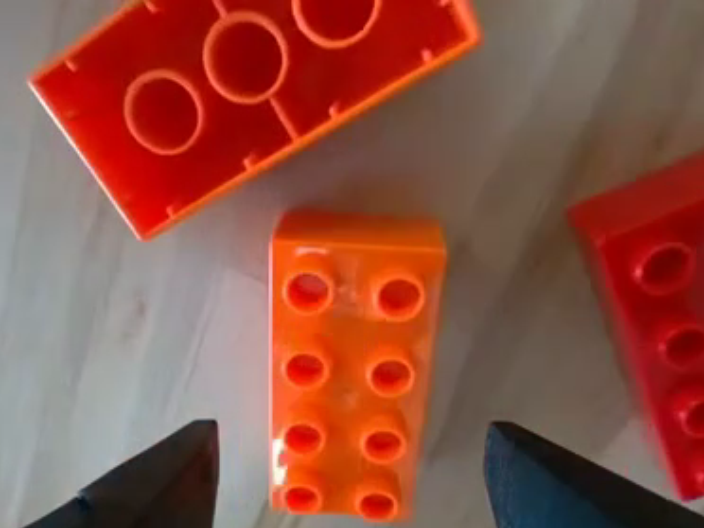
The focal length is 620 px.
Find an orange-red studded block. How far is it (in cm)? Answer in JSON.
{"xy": [354, 265], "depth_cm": 11.1}
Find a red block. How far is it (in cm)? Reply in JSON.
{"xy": [701, 235], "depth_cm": 10.0}
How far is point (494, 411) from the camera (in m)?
0.144
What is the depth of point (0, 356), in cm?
15.1
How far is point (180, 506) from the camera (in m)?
0.081
